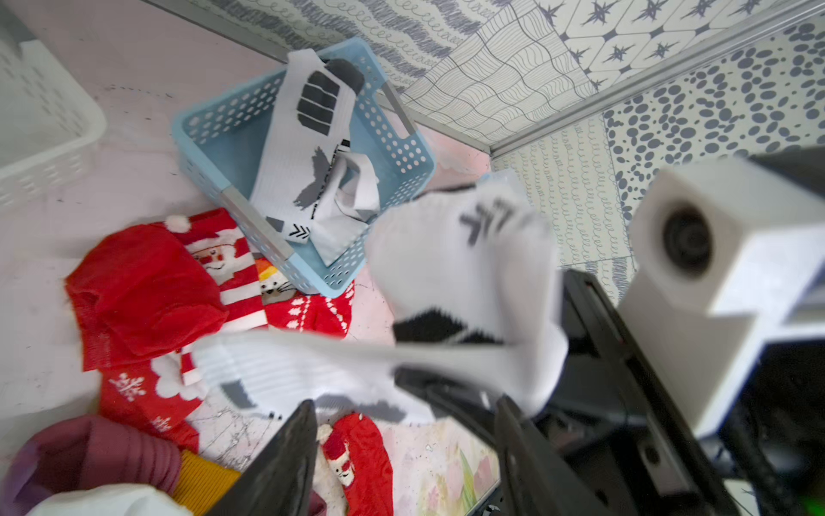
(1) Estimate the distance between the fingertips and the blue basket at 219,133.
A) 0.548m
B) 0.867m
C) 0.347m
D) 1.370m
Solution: C)
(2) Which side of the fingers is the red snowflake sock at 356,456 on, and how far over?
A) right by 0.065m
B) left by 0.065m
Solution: B)
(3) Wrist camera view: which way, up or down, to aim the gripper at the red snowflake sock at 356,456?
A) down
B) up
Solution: A)
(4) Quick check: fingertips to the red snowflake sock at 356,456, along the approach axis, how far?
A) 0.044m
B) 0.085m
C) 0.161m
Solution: C)
